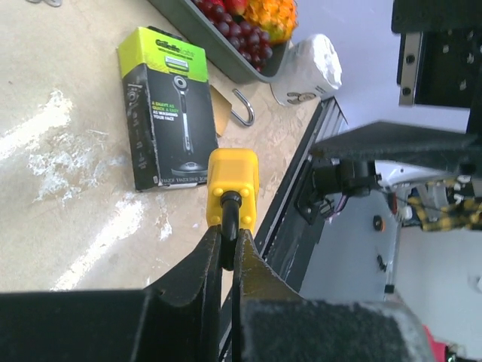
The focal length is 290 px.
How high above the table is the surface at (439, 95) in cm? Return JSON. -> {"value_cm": 30.4}
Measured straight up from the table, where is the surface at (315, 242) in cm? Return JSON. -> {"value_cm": 0.0}
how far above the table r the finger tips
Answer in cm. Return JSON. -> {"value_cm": 22.0}
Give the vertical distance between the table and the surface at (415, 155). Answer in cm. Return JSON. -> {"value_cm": 29.3}
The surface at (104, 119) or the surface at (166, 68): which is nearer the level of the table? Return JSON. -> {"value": "surface at (104, 119)"}
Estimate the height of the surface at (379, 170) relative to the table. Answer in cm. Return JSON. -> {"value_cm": 15.4}
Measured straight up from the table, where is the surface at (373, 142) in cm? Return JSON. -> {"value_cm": 27.7}
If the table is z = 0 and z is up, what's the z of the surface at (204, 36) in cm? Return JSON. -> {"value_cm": 3.8}
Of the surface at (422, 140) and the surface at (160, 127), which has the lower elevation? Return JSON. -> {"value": "surface at (160, 127)"}
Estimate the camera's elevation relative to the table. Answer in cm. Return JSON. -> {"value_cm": 32.8}
